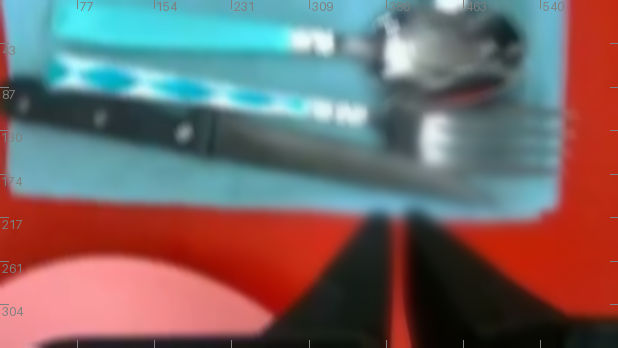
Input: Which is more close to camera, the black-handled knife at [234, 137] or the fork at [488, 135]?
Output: the fork
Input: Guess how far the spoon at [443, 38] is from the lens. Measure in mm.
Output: 174 mm
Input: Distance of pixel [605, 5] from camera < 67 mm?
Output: nope
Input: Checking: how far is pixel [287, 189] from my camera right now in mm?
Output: 190 mm
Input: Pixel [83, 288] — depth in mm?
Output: 210 mm
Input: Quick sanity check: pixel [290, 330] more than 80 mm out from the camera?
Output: nope
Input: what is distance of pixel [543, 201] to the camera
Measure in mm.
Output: 166 mm
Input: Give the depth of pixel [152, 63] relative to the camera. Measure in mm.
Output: 209 mm
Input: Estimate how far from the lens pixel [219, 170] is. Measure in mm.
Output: 199 mm
